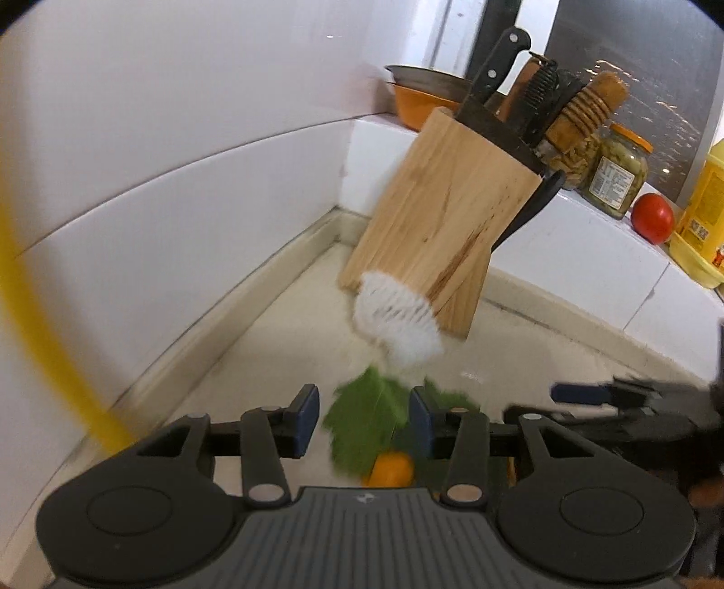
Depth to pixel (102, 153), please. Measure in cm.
11.0 cm
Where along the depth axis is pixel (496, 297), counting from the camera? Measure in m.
0.421 m
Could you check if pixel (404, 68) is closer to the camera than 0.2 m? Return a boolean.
false
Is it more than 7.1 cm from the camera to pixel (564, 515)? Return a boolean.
false
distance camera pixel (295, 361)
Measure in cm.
29.5 cm
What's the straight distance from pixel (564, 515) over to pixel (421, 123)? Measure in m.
0.398 m
